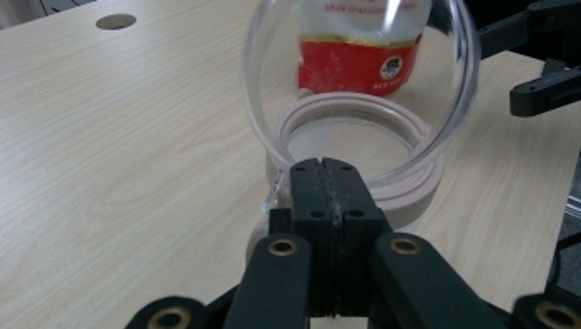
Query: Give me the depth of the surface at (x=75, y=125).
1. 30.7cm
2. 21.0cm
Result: 1.
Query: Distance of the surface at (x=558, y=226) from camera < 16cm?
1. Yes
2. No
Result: 2.
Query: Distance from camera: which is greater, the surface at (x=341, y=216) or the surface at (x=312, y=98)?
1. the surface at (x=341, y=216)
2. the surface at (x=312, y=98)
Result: 2.
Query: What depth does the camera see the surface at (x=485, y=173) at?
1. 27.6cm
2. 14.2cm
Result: 1.
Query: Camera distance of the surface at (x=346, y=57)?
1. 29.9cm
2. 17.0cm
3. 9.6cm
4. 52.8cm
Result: 1.
